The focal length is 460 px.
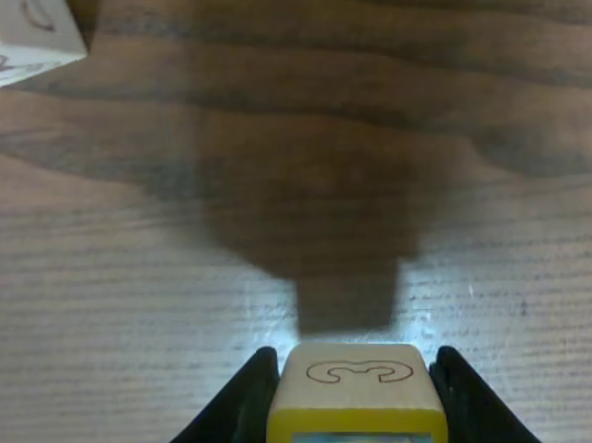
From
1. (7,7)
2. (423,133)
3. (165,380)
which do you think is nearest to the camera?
(7,7)

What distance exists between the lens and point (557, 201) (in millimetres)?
106

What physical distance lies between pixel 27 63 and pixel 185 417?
9.6 centimetres

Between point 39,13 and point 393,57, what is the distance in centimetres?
7.0

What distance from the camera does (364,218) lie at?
11.1 centimetres

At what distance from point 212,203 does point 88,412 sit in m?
0.071

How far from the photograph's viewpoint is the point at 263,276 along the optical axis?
0.385 ft

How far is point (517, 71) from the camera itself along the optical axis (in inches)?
3.86

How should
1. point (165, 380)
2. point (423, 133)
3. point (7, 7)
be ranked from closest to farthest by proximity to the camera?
point (7, 7) → point (423, 133) → point (165, 380)

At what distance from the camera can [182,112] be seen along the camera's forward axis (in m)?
0.107

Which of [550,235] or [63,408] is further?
[63,408]

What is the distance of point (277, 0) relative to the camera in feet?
0.321

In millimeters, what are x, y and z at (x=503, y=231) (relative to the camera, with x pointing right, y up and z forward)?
(52, -2, 110)

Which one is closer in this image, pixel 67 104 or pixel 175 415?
pixel 67 104

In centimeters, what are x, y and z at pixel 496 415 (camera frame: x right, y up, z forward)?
(2.9, -2.8, 6.3)

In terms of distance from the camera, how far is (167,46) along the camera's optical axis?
0.103m

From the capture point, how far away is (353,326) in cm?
12.0

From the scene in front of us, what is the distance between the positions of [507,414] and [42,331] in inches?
4.52

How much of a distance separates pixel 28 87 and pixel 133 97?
2.3cm

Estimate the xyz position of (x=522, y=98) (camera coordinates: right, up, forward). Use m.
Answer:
(0.053, 0.029, 0.100)

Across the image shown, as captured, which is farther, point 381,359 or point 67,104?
point 67,104

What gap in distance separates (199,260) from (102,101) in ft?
0.141

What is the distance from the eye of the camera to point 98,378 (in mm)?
129
